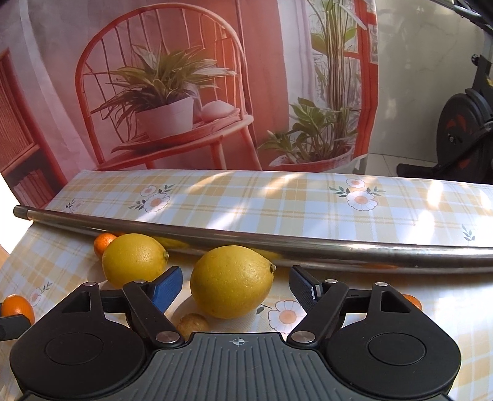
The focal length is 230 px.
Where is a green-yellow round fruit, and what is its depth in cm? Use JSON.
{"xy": [231, 279], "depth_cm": 15.0}
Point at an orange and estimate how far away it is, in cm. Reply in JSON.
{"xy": [98, 242], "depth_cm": 21.6}
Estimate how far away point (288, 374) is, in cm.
4.4
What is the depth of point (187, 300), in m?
0.193
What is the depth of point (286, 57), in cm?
48.4
